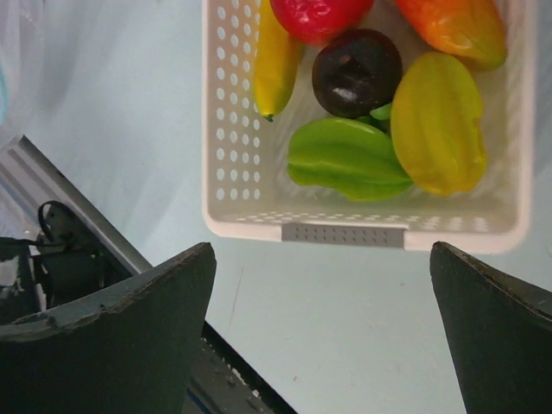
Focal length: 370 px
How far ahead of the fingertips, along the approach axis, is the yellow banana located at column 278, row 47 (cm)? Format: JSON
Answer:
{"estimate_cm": 19.9}
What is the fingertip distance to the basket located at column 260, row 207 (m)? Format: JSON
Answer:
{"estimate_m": 0.176}
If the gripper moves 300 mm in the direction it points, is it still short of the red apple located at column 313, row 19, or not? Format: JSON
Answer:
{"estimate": false}
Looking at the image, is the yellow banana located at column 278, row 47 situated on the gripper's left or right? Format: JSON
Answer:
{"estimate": "left"}
